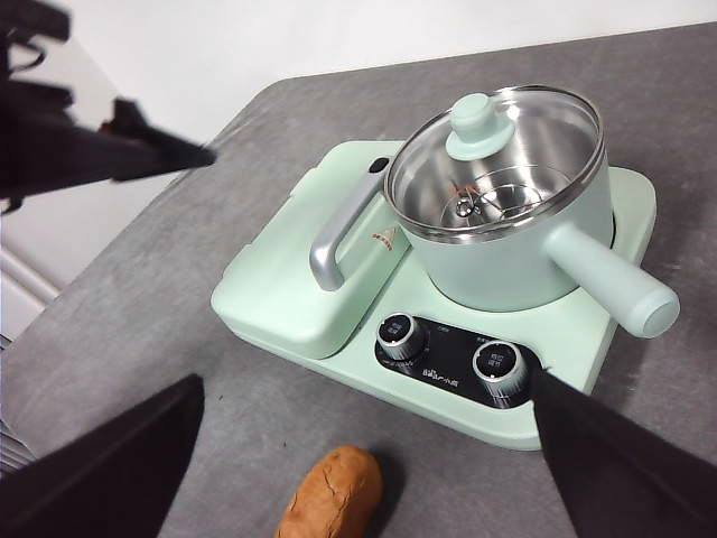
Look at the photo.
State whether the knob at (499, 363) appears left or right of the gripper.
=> right
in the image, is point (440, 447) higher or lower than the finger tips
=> lower
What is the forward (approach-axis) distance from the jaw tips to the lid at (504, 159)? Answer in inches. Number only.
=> 10.9
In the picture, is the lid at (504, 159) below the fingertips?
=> no
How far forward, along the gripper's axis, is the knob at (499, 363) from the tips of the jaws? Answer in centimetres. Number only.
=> 19.0
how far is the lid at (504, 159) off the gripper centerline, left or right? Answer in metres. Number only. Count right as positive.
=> +0.102
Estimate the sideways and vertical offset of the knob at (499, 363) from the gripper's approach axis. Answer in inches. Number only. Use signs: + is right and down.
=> +3.5, +4.4
